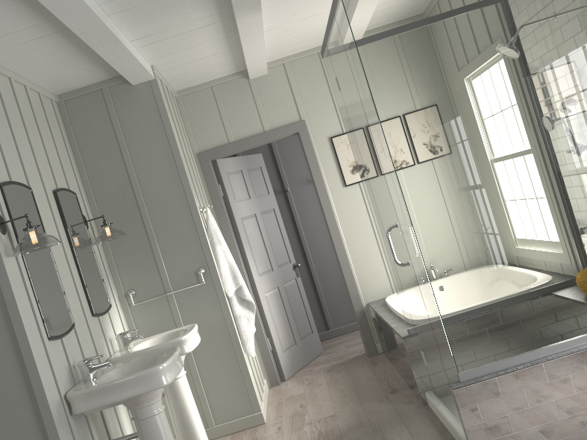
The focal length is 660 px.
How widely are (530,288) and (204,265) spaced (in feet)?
8.29

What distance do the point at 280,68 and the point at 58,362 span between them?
11.4 feet

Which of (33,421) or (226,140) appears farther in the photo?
(226,140)

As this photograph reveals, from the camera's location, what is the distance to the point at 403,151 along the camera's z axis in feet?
9.97

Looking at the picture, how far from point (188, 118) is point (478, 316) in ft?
11.9

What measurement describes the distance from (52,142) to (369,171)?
2.18 m

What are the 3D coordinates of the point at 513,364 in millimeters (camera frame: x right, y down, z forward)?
(1002, 659, 3034)

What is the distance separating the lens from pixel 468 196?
304 centimetres

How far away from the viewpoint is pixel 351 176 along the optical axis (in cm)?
591

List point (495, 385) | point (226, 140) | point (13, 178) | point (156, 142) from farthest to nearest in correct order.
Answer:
point (226, 140) → point (156, 142) → point (13, 178) → point (495, 385)

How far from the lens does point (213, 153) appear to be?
5.87m

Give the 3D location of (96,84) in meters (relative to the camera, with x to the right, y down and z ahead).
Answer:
(-1.46, -1.00, 4.84)

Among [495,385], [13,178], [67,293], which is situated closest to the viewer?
[495,385]

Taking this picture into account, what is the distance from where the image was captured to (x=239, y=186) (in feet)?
20.1

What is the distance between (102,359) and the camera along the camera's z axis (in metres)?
4.02

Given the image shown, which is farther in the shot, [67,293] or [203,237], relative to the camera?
[203,237]

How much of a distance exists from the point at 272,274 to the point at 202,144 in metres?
1.39

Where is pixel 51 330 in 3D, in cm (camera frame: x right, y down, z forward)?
(-126, 57, 338)

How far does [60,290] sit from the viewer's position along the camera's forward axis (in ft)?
12.0

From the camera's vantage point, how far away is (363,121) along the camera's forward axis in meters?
3.46

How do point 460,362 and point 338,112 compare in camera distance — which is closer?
point 460,362

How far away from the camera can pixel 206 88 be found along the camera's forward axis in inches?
232

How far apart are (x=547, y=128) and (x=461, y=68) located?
480 millimetres
